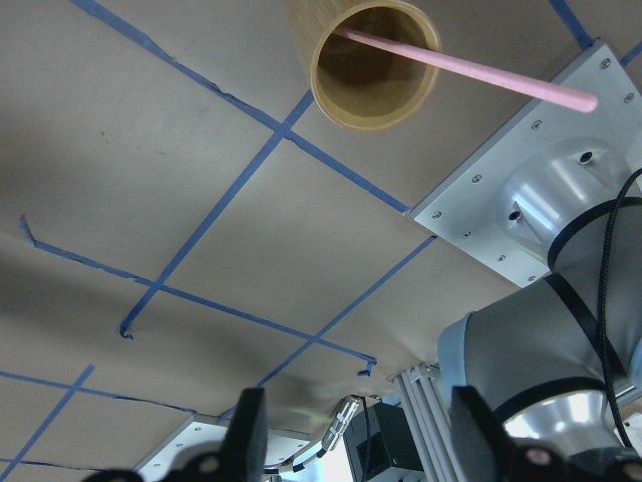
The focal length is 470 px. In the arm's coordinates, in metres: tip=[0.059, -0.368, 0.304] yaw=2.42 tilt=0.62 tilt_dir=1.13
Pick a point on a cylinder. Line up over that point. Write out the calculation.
Cylinder: pixel (366, 87)
Spot straight below the gripper: (263, 77)
Error right in the image: about 0.066 m
Error up in the image: about 0.017 m, after correcting for the viewing angle (in raw pixels, the point is below the landing spot)
Image right, in the arm's axes = (cos(yaw), sin(yaw)) = (cos(2.42), sin(2.42)) = (-0.751, 0.661)
Image up, in the arm's axes = (-sin(yaw), cos(yaw)) = (-0.661, -0.751)
Move = error right * image right + error up * image up = 0.066 * (-0.751, 0.661) + 0.017 * (-0.661, -0.751) = (-0.061, 0.031) m
Goal = tip + move = (0.059, -0.368) + (-0.061, 0.031) = (-0.002, -0.337) m
Distance to move = sqrt((-0.061)^2 + 0.031^2) = 0.068 m
Lined up before the move (within 0.02 m)? 0.068 >= 0.02, so no
